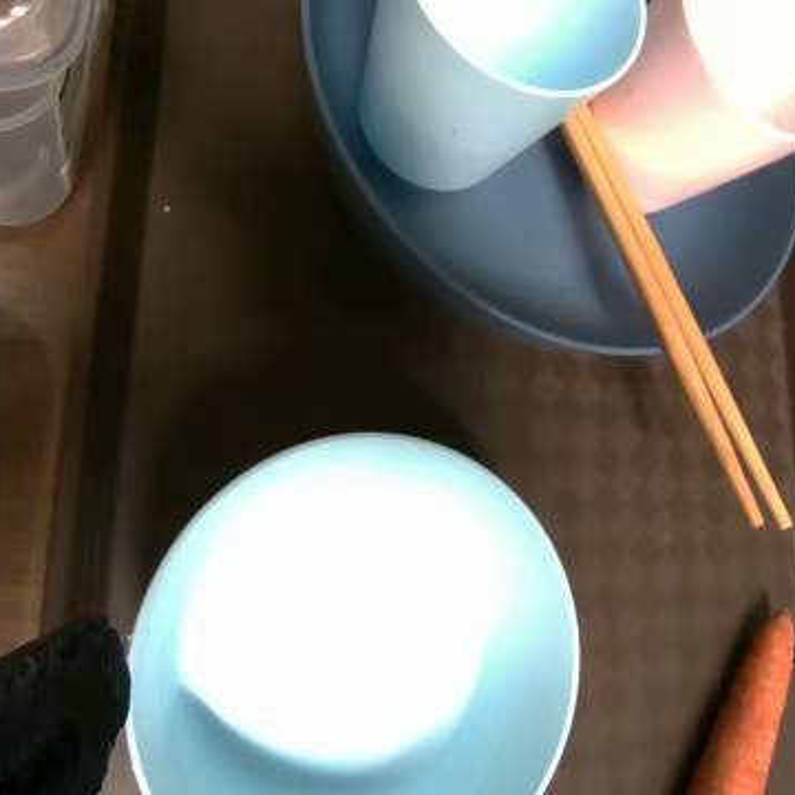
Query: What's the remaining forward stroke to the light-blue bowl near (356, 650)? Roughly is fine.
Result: About 10 centimetres.
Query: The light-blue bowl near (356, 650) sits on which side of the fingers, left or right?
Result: Left.
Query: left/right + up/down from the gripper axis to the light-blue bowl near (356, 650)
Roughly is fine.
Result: Left: 3 centimetres, then down: 10 centimetres.
